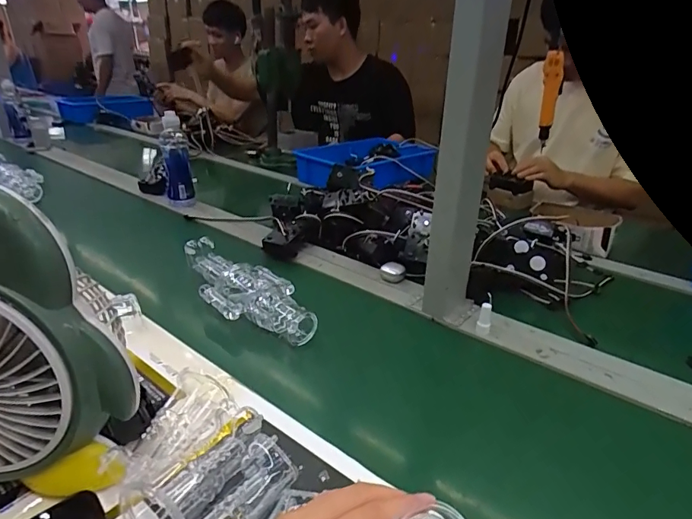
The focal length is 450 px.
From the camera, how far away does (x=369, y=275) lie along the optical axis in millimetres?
838

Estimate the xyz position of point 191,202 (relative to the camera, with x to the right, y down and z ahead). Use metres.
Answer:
(-0.403, -0.148, 1.165)

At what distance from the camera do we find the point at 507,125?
4.611 ft

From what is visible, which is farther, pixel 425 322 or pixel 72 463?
pixel 425 322

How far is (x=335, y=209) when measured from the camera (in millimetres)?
939

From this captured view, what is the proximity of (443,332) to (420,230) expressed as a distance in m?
0.208

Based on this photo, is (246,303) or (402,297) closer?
(246,303)

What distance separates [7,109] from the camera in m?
1.842

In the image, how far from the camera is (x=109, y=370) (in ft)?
1.319

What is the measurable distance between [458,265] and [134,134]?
1808 millimetres

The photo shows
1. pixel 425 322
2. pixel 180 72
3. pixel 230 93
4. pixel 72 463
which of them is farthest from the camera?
pixel 230 93

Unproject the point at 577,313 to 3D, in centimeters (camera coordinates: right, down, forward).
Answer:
(41.4, 9.7, 80.0)

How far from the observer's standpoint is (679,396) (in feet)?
1.897

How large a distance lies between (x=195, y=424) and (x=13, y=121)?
1.992m

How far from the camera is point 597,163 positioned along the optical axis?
4.113ft

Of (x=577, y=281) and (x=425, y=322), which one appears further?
(x=577, y=281)

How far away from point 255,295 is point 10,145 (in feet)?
5.568

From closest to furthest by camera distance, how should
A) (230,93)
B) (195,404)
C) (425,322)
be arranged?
(195,404), (425,322), (230,93)

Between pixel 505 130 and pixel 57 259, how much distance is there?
52.62 inches

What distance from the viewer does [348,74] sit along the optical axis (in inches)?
65.27

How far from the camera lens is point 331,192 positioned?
0.987 meters

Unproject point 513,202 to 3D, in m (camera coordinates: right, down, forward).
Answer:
(0.445, -0.150, 1.188)

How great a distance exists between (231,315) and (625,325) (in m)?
0.696
